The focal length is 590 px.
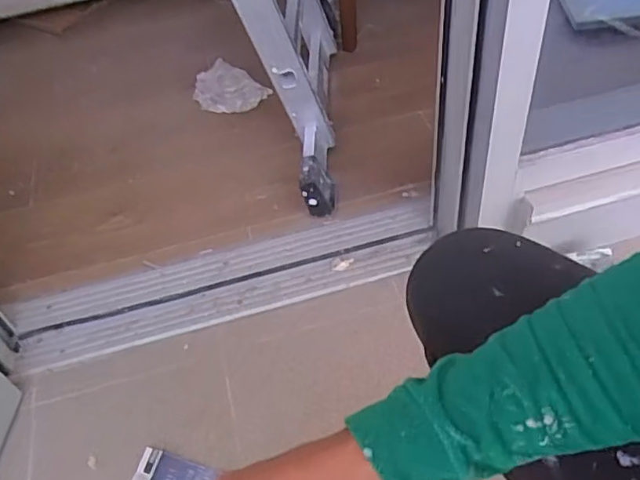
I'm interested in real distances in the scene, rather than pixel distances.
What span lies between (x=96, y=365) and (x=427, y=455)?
78.9cm

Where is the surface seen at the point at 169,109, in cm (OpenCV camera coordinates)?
(-35.8, -31.0, 140.8)

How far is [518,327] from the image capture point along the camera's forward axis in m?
0.361

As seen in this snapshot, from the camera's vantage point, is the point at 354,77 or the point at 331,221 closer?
the point at 331,221

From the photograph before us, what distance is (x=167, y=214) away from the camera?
115.9 cm

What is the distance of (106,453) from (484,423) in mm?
708

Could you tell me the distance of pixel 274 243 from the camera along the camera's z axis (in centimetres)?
106.1

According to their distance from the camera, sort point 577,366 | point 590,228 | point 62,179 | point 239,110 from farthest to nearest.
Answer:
1. point 239,110
2. point 62,179
3. point 590,228
4. point 577,366

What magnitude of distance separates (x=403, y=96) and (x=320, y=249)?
48.3 centimetres

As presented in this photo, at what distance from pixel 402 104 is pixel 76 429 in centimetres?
91.1

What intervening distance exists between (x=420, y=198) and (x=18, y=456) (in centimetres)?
78.5

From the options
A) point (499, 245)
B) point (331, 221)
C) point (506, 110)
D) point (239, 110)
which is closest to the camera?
point (499, 245)

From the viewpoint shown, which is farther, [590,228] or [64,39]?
[64,39]

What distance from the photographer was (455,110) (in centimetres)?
84.4

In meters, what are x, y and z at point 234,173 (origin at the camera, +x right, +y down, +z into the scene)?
(-0.175, -0.136, 1.217)

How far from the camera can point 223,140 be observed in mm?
1288

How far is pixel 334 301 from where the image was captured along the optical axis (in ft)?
3.356

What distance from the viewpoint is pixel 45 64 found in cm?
155.5

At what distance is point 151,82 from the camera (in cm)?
151.0

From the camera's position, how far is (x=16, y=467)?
867 mm

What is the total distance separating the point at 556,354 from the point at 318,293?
717 mm

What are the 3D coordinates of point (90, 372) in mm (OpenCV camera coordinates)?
(-375, 216, 970)
